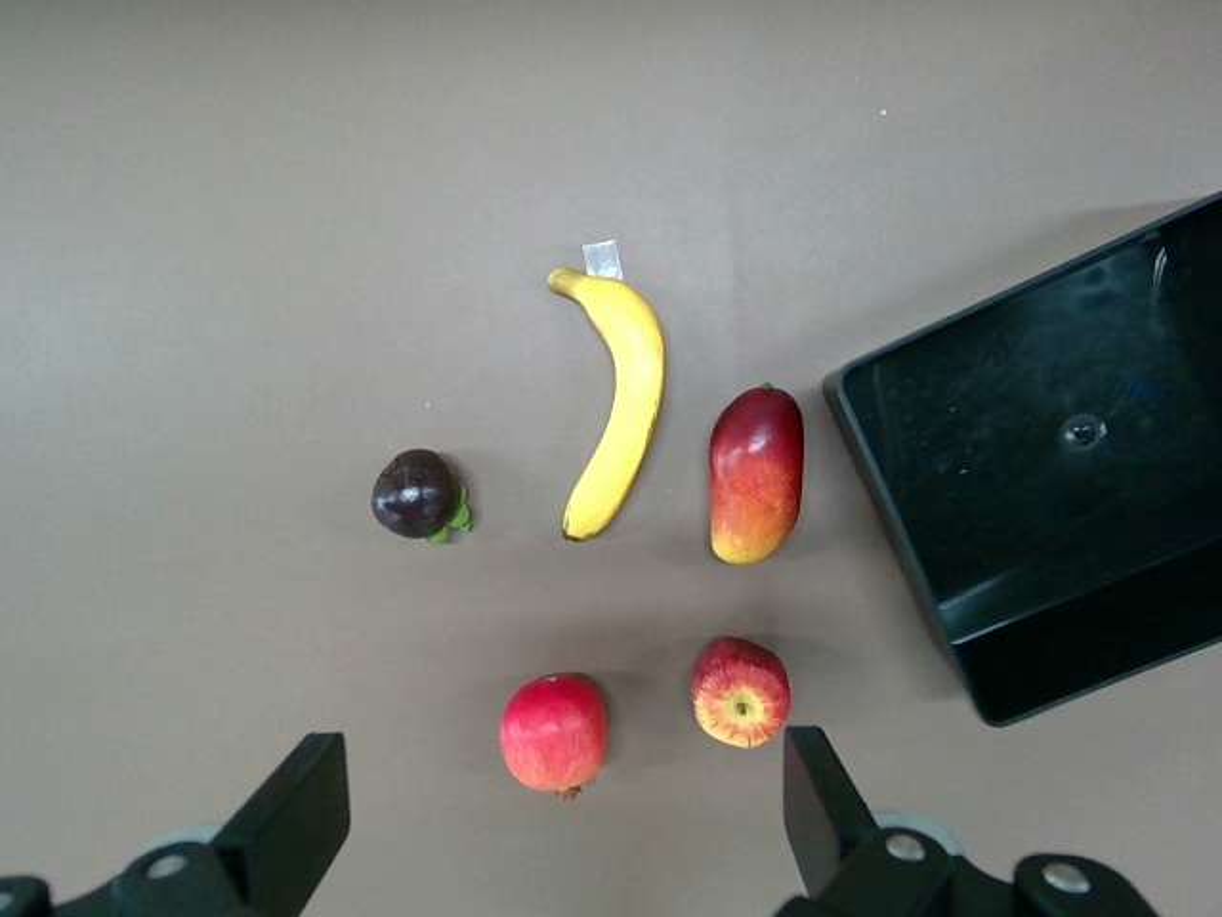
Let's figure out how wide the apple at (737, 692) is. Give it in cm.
6.7 cm
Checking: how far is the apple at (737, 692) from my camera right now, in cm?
49.5 cm
